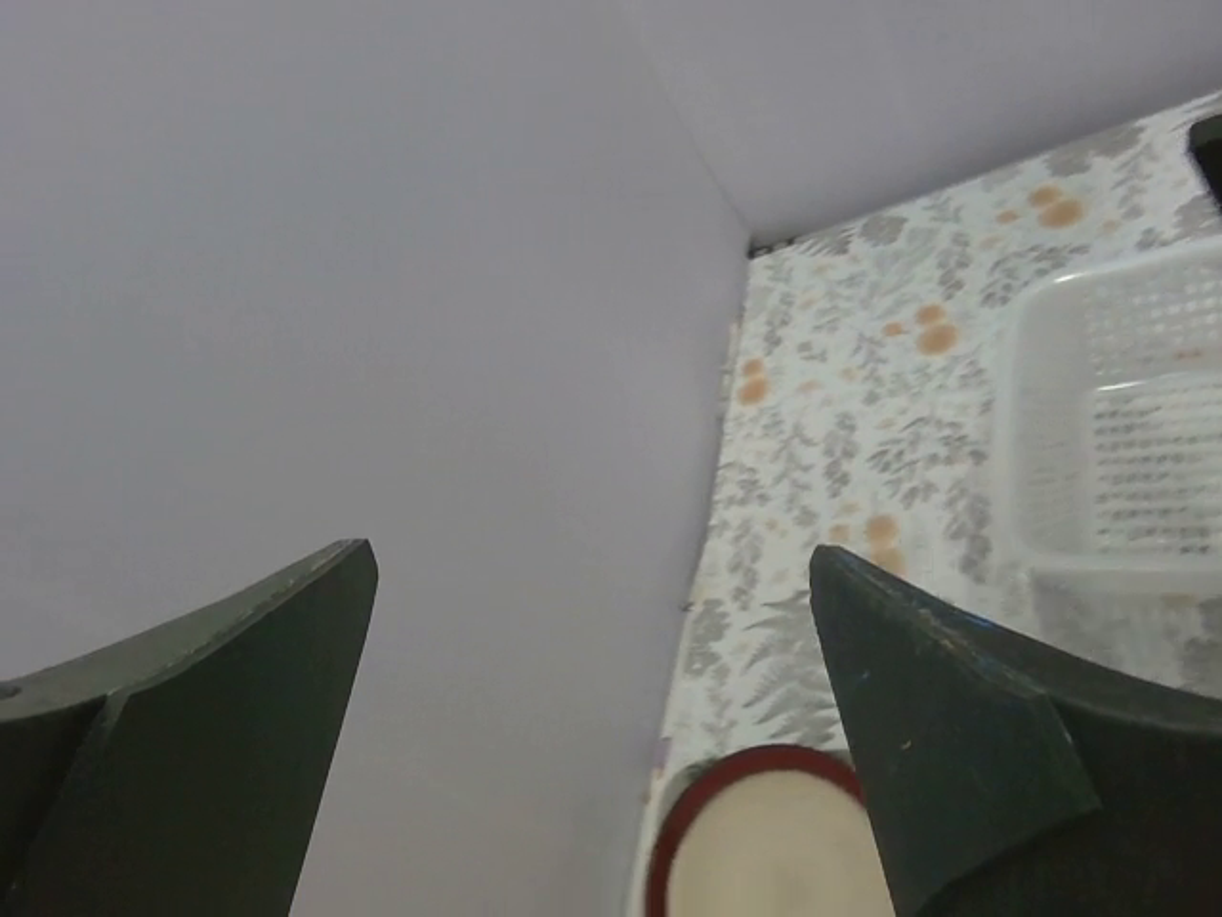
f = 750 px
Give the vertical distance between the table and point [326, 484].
It's 15.3 in up.
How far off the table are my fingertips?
The drop is 18.8 in.
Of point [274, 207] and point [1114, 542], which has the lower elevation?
Point [1114, 542] is lower.
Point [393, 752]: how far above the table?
Its height is 10.5 in.
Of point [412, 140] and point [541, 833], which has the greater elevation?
It's point [412, 140].
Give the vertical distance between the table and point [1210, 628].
Its height is 0.0 in.
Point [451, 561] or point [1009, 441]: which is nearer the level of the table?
It's point [1009, 441].
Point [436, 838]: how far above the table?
Its height is 8.2 in.
